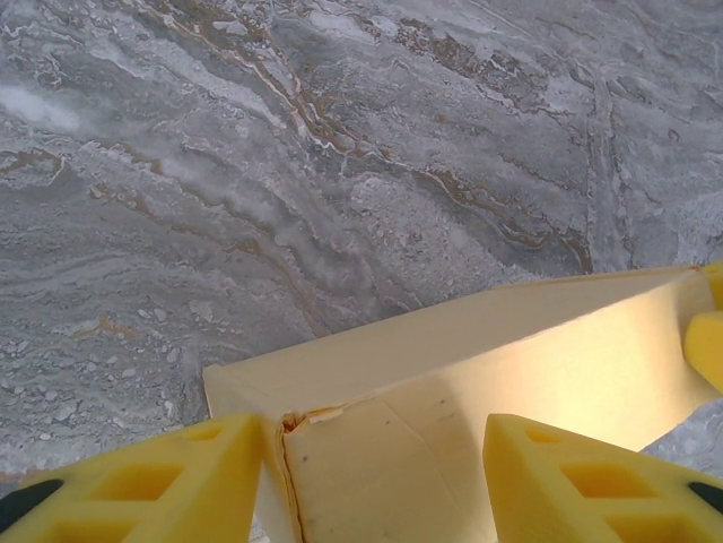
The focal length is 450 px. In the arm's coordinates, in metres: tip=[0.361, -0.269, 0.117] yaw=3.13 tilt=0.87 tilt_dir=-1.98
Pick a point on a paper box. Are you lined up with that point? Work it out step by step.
Paper box: pixel (375, 410)
Where the gripper would land, going straight down: (373, 439)
Gap right in the picture ≈ -0.002 m
Gap up in the picture ≈ 0.005 m
Picture right, in the arm's axes = (cos(yaw), sin(yaw)) = (cos(3.13), sin(3.13)) = (-1.000, 0.012)
Picture up, in the arm's axes = (-sin(yaw), cos(yaw)) = (-0.012, -1.000)
Move = gap right * picture right + gap up * picture up = -0.002 * (-1.000, 0.012) + 0.005 * (-0.012, -1.000) = (0.002, -0.005) m
Target = tip + move = (0.361, -0.269) + (0.002, -0.005) = (0.363, -0.274) m
Length of the move = sqrt(0.002^2 + (-0.005)^2) = 0.005 m
Lined up (within 0.02 m)? 0.005 < 0.02, so yes
